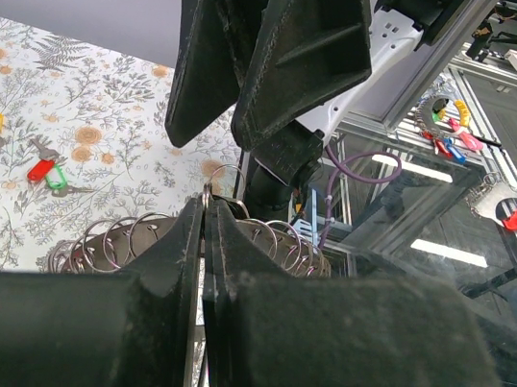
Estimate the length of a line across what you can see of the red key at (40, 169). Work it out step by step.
Physical span ≈ 3.9 cm
Opposite edges: (30, 180), (50, 160)
Span in pixels = √((50 - 30)² + (180 - 160)²) = 28 px
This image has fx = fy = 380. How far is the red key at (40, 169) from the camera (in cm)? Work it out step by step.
Distance from the camera = focal length · physical span / span in pixels = 380 · 3.9 / 28 = 52.9 cm
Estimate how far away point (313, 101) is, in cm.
16.3
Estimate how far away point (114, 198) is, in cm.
51.9
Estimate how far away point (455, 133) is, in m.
0.84
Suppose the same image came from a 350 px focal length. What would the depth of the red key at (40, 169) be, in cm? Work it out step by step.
Distance from the camera = focal length · physical span / span in pixels = 350 · 3.9 / 28 = 48.8 cm
